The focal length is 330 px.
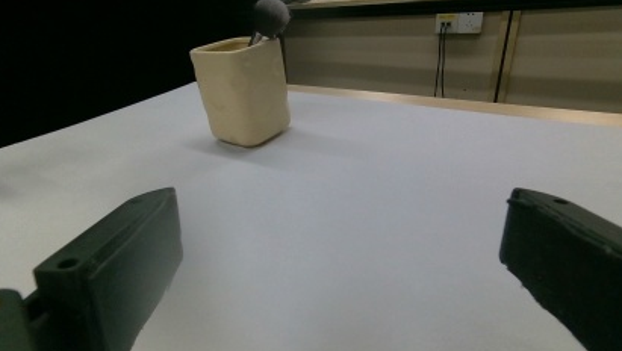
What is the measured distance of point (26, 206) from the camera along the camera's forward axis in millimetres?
321

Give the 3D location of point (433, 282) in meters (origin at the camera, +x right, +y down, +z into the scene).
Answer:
(0.072, 0.063, 0.193)

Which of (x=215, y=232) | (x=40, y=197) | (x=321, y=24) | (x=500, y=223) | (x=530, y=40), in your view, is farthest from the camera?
(x=321, y=24)

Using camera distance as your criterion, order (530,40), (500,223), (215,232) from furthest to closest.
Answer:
(530,40)
(215,232)
(500,223)

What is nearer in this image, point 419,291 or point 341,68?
point 419,291

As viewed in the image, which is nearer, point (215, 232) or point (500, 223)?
point (500, 223)

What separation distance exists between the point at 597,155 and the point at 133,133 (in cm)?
53.8

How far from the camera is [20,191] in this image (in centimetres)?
35.0

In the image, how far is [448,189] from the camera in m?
0.271

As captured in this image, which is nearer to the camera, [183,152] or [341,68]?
[183,152]

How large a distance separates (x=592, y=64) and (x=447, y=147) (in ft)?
4.038

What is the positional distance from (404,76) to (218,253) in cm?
146.3

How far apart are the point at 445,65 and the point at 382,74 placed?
28.7 cm

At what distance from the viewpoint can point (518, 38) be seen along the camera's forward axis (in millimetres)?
1231

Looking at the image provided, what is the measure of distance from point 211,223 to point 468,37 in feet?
4.561

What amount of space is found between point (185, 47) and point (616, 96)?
57.15 inches

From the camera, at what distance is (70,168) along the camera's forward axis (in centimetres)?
38.7

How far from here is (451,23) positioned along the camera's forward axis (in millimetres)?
1302

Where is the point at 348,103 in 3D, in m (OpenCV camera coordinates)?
(0.055, -0.105, 0.480)

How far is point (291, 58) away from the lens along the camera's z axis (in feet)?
5.886

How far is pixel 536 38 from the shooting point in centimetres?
120.3

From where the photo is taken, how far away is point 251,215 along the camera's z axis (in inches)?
10.59

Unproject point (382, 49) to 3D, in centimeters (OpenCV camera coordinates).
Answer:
(32.5, -57.9, 150.6)
